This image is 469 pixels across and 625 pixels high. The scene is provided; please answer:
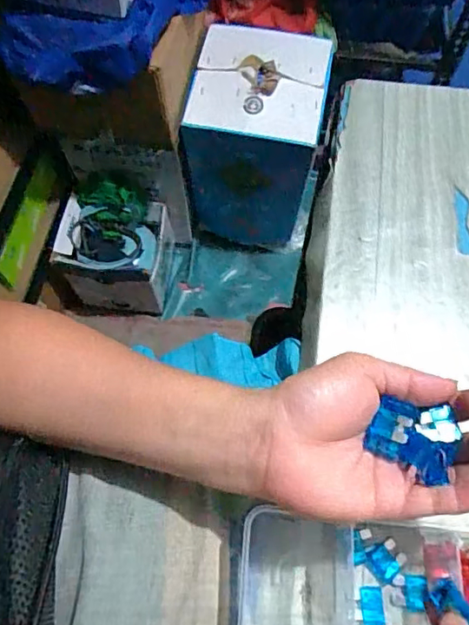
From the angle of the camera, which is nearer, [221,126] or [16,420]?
[16,420]

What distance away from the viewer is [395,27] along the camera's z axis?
100.2 cm

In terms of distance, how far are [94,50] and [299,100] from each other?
14.58 inches

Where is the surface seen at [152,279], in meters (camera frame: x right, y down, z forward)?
(-0.174, -0.072, 1.087)

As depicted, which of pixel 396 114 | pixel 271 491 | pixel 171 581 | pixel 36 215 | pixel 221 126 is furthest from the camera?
pixel 36 215

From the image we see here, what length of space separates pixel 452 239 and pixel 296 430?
0.23 meters

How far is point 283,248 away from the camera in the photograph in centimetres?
128.8

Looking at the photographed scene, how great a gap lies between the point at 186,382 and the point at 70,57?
2.069ft

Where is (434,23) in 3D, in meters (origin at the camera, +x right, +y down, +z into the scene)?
(0.391, -0.565, 0.980)

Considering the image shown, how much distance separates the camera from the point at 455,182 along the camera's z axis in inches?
17.42

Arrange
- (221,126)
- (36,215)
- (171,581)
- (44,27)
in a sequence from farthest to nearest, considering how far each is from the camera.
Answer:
1. (36,215)
2. (221,126)
3. (44,27)
4. (171,581)

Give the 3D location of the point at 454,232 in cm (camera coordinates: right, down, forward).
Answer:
(17.6, -6.5, 42.1)

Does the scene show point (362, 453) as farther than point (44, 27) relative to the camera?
No

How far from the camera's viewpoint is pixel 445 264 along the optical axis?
410 millimetres

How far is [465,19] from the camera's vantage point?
3.058 ft

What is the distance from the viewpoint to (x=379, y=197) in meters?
0.43

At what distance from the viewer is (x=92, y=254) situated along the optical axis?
1.11m

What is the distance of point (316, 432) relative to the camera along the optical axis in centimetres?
27.5

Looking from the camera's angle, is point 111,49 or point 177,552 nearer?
point 177,552

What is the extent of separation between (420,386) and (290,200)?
89.3 cm

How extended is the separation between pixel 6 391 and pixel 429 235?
0.33m

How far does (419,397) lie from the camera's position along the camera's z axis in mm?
299

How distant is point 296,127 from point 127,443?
0.74 metres
